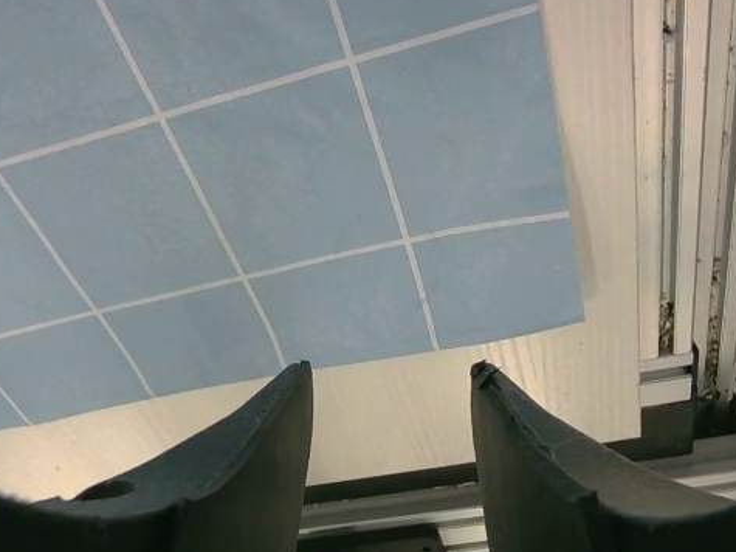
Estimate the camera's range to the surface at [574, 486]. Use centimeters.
7.2 centimeters
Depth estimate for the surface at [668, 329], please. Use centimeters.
33.0 centimeters
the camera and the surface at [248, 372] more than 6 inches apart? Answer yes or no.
yes
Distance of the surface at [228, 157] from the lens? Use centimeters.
26.2 centimeters
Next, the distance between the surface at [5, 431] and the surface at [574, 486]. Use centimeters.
39.2 centimeters
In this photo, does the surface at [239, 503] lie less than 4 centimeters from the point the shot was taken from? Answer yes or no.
no
